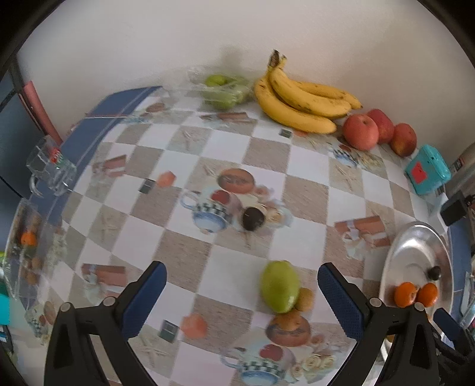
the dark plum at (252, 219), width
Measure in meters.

Looks like 0.027 m.

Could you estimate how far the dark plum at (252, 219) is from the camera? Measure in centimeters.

Close to 20.4 cm.

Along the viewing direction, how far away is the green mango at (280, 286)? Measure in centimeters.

About 15.5 cm from the camera.

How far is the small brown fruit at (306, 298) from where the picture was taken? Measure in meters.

Roughly 0.162 m from the viewpoint.

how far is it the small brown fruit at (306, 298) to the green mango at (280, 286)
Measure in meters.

About 0.037 m apart.

